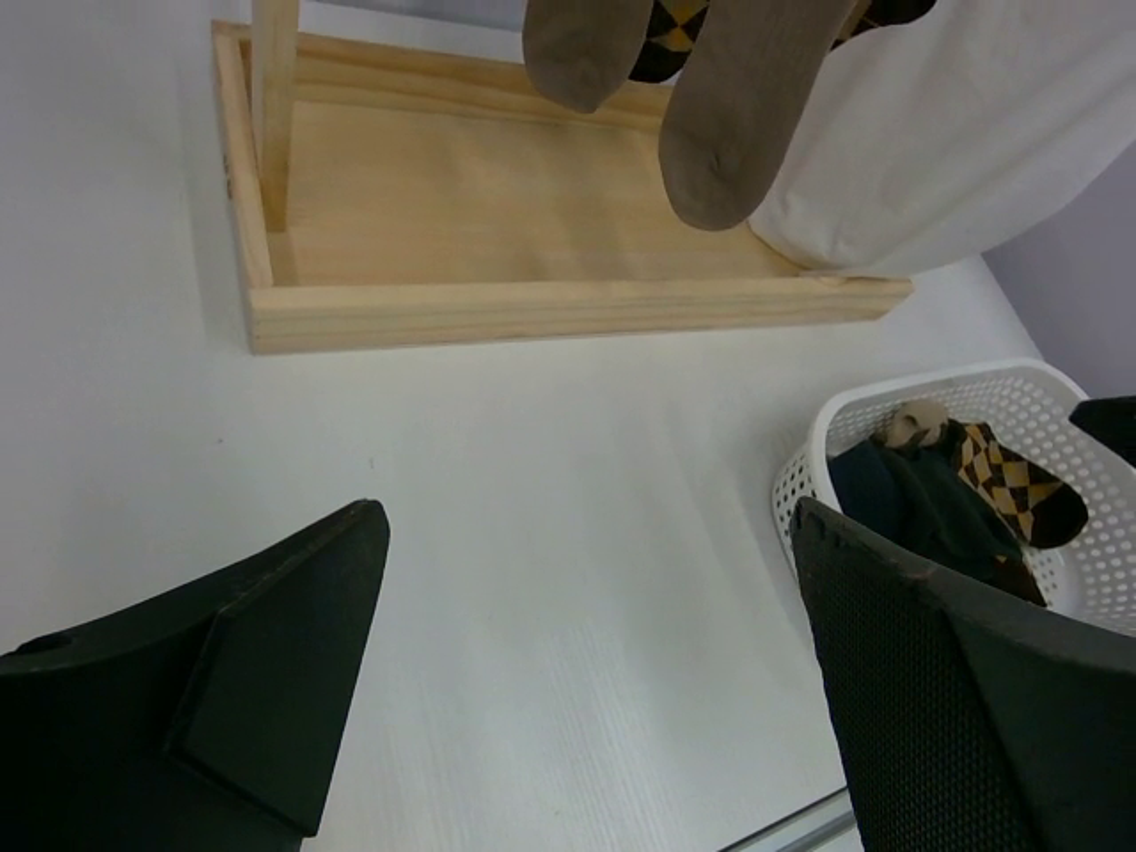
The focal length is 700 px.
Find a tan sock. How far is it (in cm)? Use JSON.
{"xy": [742, 87], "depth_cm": 38.7}
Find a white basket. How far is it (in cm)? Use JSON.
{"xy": [1087, 577], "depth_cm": 60.5}
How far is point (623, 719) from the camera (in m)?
0.417
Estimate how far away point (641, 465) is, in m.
0.503
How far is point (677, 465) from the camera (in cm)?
51.5
